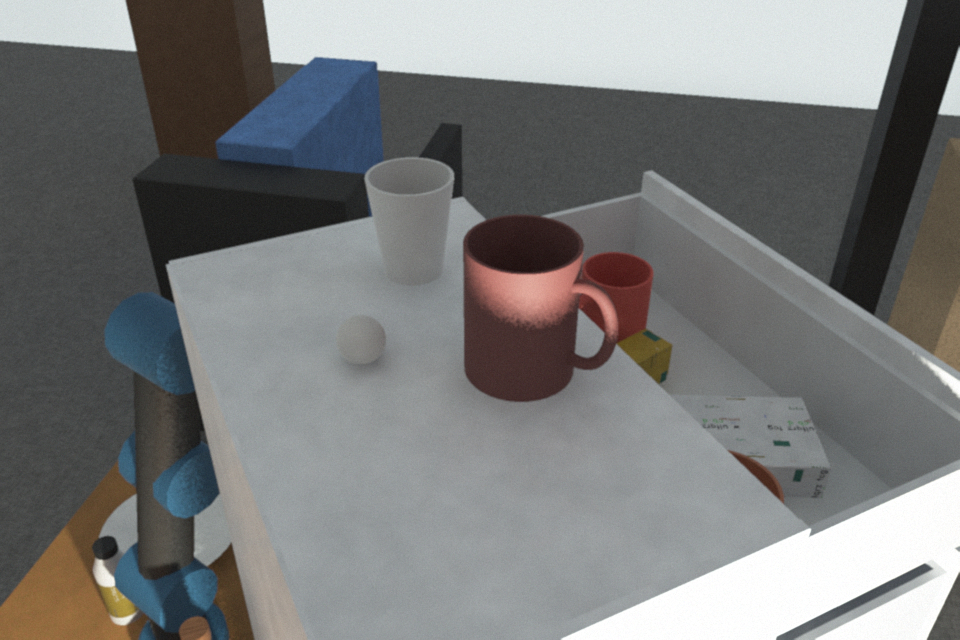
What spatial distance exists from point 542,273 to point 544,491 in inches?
5.87

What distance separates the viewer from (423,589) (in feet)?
1.714

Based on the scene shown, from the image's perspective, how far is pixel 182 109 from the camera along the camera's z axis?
3892 mm

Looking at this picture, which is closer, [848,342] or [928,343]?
[848,342]

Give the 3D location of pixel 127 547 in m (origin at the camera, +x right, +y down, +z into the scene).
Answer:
(-0.527, 0.340, 1.298)

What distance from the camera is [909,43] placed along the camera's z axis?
2431 millimetres

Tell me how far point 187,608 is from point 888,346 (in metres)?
0.848

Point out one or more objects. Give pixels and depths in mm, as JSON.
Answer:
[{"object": "cup", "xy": [411, 217], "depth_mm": 751}]

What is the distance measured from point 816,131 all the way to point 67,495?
408.5 cm

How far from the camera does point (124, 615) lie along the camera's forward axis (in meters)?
1.185

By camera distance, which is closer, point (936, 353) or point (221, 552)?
point (221, 552)

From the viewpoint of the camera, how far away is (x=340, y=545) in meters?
0.550

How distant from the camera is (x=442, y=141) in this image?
3234 mm

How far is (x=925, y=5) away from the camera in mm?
2347

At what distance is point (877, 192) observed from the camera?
2662mm

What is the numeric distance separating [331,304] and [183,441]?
1.073ft

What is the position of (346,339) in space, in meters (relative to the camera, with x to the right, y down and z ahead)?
(-0.105, 0.015, 0.680)

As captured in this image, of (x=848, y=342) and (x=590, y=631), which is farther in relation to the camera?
(x=848, y=342)
